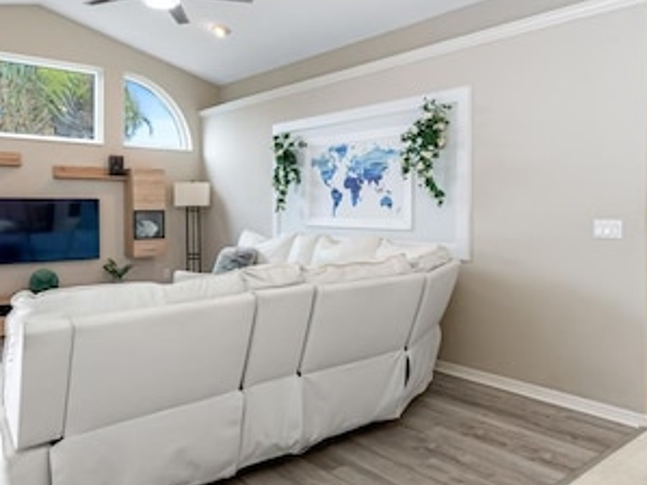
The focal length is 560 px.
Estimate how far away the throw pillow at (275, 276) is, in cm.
267.6
